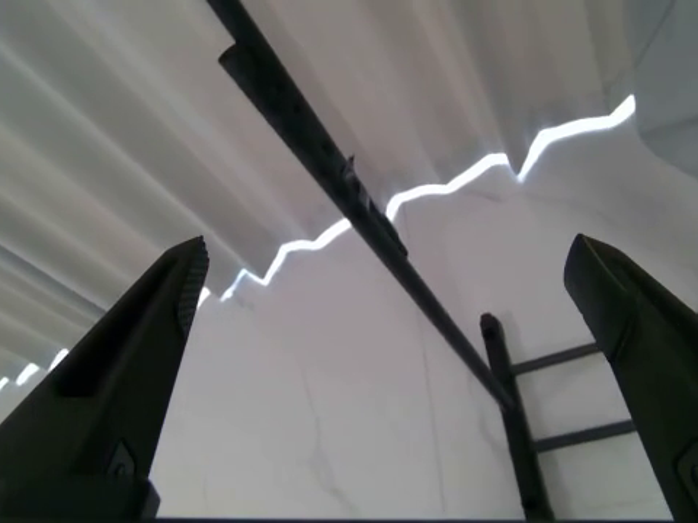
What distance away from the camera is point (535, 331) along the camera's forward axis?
86.7cm

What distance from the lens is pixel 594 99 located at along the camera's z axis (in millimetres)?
1057

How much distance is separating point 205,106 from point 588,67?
833 millimetres

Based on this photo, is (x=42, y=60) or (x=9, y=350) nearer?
(x=42, y=60)

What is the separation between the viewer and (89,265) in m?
1.363

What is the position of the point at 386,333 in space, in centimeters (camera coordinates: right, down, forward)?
(8.1, 15.9, 104.1)

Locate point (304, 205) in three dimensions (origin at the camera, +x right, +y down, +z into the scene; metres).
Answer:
(-0.118, -0.148, 1.251)

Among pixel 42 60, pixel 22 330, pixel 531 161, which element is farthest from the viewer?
pixel 22 330

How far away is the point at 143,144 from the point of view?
3.589ft

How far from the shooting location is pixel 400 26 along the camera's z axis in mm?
941

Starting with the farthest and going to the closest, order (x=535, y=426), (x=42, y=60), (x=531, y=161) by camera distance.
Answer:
(x=531, y=161) > (x=42, y=60) > (x=535, y=426)

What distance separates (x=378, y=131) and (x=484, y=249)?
1.218ft

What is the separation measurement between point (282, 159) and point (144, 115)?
0.321 m

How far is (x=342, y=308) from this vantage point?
1155 millimetres

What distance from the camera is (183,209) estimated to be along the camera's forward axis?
3.974 ft

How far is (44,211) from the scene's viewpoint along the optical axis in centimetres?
121.8

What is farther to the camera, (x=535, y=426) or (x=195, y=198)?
(x=195, y=198)

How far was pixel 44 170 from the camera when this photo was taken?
1127 millimetres

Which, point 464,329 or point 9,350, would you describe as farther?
point 9,350

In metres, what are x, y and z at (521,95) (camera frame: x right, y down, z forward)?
(0.386, -0.374, 1.055)

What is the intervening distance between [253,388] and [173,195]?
522 mm

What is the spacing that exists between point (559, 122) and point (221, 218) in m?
0.873

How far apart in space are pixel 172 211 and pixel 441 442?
2.852 ft
